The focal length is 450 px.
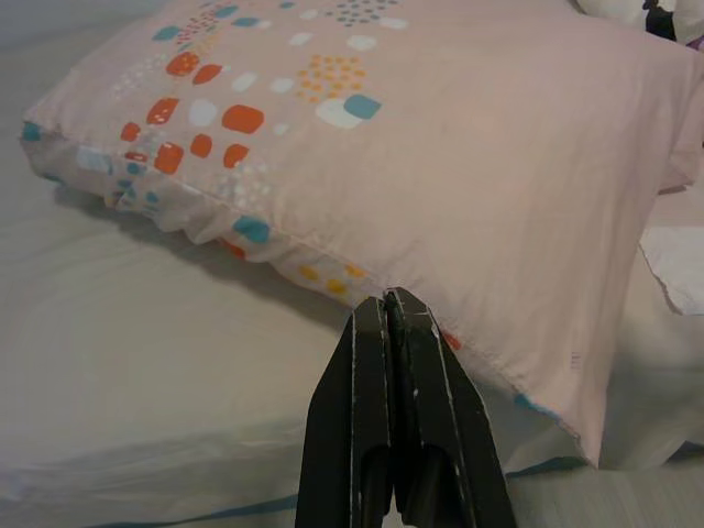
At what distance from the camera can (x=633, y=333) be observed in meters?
0.381

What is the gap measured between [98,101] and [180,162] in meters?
0.160

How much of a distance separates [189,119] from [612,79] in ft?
1.111

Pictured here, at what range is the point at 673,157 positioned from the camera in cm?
42.8

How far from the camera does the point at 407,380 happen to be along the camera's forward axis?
0.075 metres

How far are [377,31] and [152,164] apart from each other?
0.218 meters

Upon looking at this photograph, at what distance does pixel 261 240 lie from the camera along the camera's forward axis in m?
0.331

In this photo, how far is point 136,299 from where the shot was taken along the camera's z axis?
0.462m

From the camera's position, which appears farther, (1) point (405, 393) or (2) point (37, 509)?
(2) point (37, 509)

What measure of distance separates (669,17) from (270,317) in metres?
0.597

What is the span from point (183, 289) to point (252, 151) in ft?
0.613

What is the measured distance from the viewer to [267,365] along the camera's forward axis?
0.397 metres

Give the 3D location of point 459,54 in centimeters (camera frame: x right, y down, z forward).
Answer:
(8.2, -16.6, 35.3)

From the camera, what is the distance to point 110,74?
1.511 feet

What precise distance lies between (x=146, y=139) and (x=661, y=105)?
42.8cm

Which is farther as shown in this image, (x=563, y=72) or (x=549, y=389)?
(x=563, y=72)

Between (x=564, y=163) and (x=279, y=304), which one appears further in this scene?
(x=279, y=304)

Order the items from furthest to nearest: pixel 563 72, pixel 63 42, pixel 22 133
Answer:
pixel 63 42 > pixel 22 133 > pixel 563 72

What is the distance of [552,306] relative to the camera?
296 mm

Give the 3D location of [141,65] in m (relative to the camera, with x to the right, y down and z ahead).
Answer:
(-0.209, -0.197, 0.441)

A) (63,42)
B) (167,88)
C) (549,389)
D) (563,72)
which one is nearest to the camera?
(549,389)

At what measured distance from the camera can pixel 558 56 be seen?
1.166 ft

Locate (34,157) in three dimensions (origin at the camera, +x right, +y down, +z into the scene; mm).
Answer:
(-354, -120, 497)
